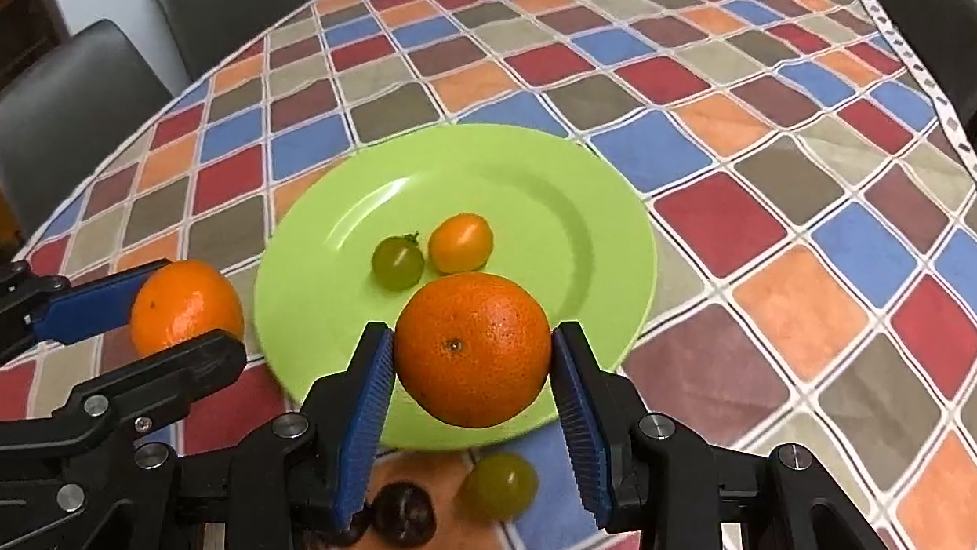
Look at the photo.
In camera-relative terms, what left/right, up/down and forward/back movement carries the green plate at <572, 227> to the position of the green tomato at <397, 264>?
Left 3.7 inches, down 0.7 inches, back 0.9 inches.

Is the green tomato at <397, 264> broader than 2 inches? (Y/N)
N.

